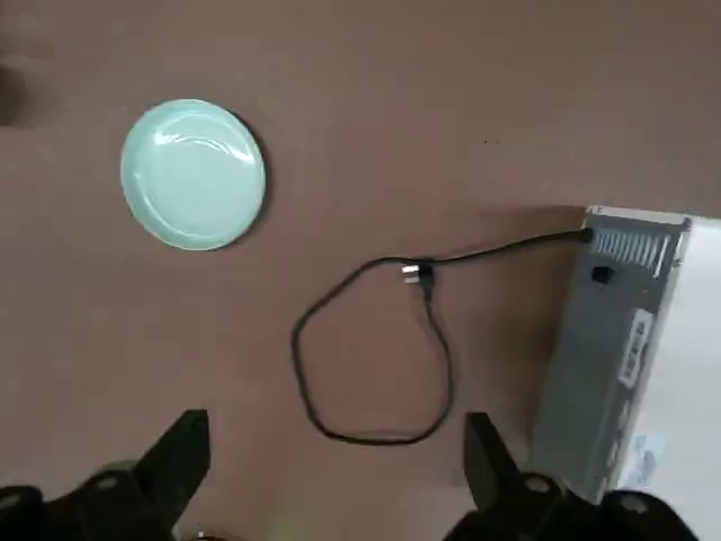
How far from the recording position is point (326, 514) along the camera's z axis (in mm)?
658

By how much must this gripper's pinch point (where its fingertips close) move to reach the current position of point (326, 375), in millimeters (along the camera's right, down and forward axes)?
(-42, 88, 456)

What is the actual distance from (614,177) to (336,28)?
0.39 meters

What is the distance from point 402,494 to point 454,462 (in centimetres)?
9.2

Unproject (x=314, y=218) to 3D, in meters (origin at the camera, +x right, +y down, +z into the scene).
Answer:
(-0.062, -0.076, 0.568)

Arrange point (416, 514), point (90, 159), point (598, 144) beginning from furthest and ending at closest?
1. point (416, 514)
2. point (90, 159)
3. point (598, 144)

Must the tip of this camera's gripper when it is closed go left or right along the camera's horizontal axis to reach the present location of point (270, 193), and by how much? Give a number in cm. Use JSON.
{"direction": "left", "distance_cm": 11.0}

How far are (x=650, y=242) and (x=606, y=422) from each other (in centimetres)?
18.0

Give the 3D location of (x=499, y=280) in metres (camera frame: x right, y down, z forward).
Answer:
(0.180, 0.004, 0.573)

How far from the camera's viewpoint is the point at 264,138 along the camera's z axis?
550 mm

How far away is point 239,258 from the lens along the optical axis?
1.913 feet

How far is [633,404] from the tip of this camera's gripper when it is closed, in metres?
0.35

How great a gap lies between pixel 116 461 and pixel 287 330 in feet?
1.12

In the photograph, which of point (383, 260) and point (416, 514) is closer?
point (383, 260)

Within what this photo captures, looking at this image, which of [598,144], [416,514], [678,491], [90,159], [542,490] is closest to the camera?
[542,490]

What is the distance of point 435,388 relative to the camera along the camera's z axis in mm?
608

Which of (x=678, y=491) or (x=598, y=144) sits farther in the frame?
(x=598, y=144)

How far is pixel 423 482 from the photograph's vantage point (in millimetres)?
639

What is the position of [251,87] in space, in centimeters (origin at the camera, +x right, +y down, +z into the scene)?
(-13.7, -23.4, 53.8)

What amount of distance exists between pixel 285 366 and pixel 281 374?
1.4 centimetres

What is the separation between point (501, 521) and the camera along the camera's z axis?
0.259 feet

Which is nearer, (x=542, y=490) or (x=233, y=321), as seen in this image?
(x=542, y=490)

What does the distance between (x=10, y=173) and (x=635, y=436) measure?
789mm

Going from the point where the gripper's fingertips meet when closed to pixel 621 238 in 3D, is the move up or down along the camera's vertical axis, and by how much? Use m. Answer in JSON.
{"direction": "up", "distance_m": 0.091}

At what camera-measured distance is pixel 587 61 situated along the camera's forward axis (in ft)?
1.68

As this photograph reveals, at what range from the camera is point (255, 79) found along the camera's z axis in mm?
536

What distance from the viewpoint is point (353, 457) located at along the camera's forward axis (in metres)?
0.64
